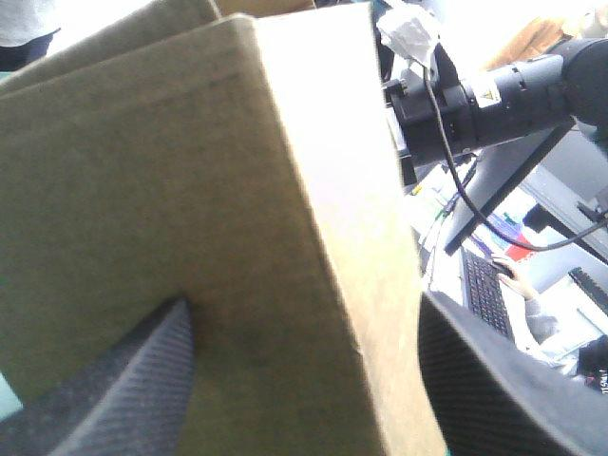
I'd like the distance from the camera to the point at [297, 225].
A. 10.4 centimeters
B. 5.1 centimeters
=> A. 10.4 centimeters
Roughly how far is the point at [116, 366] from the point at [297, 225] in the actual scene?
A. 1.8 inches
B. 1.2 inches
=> A. 1.8 inches
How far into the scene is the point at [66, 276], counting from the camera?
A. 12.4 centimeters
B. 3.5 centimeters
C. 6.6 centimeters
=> A. 12.4 centimeters
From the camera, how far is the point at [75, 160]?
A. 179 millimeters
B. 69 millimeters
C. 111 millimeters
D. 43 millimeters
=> C. 111 millimeters
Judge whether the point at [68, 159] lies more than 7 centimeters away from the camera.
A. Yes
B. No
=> A. Yes
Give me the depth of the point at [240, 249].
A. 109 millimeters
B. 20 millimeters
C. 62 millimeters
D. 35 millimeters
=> A. 109 millimeters
